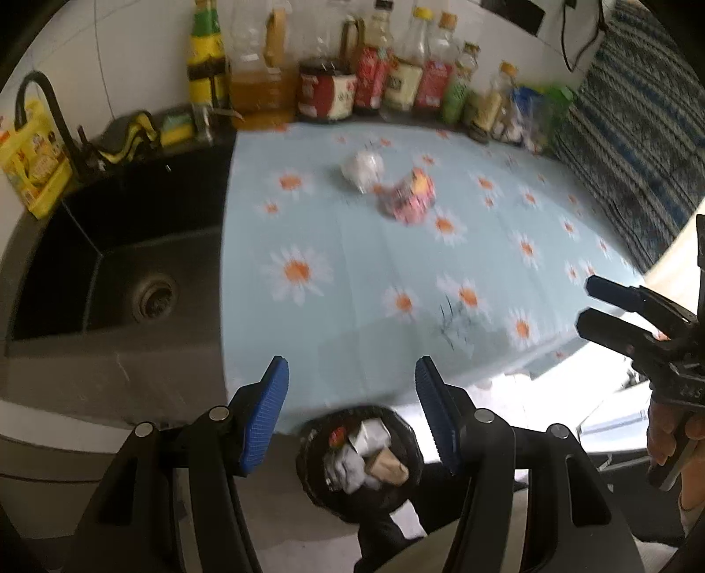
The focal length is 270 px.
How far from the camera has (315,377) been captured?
0.207 m

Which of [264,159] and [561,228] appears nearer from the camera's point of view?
[264,159]

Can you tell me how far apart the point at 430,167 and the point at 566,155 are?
60.1cm

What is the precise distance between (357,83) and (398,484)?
771 mm

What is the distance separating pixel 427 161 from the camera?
38.2 cm

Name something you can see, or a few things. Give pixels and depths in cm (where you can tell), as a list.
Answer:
- round black-lined trash bin [359,459]: 48.0 cm
- black sink [110,265]

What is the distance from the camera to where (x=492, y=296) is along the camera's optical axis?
0.889 feet

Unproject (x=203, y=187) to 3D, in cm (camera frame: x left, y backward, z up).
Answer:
(26.5, -39.9, 18.7)

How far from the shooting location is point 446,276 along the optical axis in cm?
27.4

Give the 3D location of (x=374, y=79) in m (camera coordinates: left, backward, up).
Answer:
(-0.036, -0.364, 0.374)

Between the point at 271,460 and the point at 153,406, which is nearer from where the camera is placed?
the point at 153,406

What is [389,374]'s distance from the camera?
0.216 m

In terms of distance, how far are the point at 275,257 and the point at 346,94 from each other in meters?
0.315

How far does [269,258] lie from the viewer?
252 mm

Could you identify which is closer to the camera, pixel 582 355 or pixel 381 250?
pixel 381 250

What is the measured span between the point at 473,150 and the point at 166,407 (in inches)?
23.68

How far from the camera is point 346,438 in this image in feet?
1.734

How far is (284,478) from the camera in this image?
0.813 metres
